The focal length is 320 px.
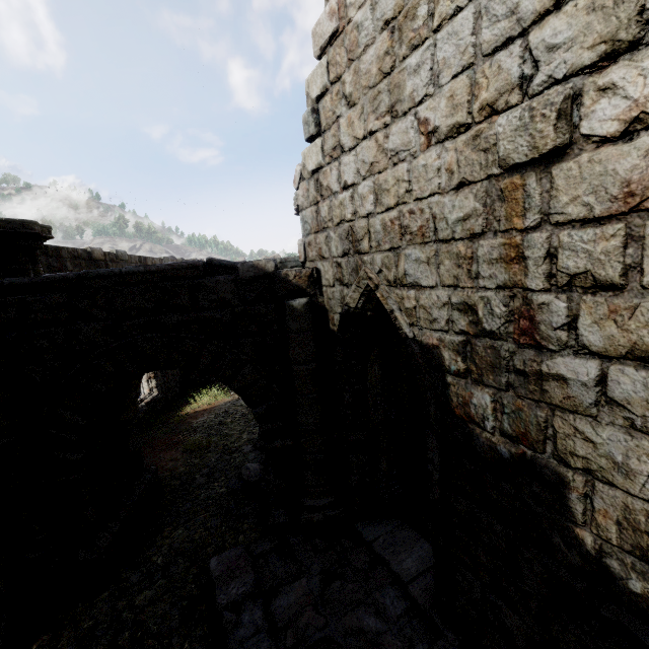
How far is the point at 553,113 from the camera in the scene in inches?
76.4

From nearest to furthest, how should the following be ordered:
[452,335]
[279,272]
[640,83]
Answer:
[640,83]
[452,335]
[279,272]

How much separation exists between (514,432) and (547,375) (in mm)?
590

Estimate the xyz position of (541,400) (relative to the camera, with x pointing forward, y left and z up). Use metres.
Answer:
(2.38, -1.59, -0.55)

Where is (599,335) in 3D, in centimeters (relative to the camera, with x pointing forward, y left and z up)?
(199, -169, -7)

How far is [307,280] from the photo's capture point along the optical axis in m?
5.11

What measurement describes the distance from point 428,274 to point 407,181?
945 mm

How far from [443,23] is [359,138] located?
1.31 meters

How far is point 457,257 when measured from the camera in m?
2.81

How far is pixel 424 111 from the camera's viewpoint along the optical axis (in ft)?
9.41

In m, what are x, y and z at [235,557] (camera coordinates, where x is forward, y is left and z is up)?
(5.01, 1.37, -3.59)

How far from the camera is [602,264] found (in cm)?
192

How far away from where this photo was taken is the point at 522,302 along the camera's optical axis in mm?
2377

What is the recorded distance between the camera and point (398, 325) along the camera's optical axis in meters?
3.66

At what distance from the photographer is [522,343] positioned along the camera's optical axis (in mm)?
2428

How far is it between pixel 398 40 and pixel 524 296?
103 inches

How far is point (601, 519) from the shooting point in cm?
215

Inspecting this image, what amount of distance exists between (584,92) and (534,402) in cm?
199

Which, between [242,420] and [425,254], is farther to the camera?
[242,420]

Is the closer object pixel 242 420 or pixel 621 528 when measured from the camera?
pixel 621 528

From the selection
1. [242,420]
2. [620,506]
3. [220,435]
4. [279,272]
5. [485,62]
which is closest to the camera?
[620,506]

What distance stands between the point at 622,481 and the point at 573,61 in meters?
2.53

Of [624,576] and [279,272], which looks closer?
[624,576]
